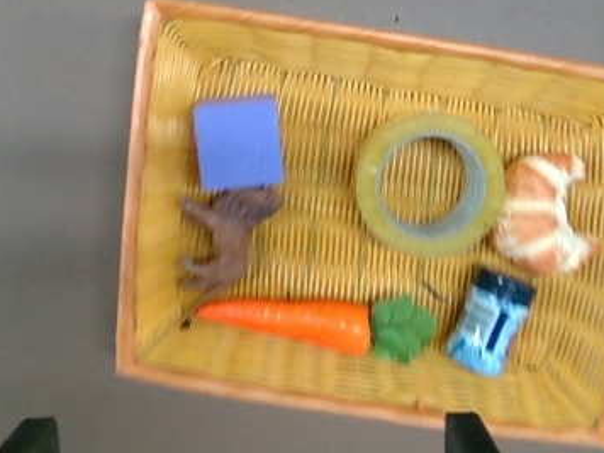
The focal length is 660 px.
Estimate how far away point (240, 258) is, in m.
0.519
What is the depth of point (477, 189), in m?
0.501
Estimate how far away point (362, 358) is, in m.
0.534
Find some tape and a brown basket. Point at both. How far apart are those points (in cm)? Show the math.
Tape: pixel (472, 216), depth ≈ 49.6 cm
Brown basket: pixel (340, 80), depth ≈ 52.6 cm
Difference across the image ≈ 14.5 cm
Depth difference = 52.6 − 49.6 = 3.0 cm
Straight-line distance = √(difference across the image² + depth difference²) = √(14.5² + 3.0²) = 14.8 cm
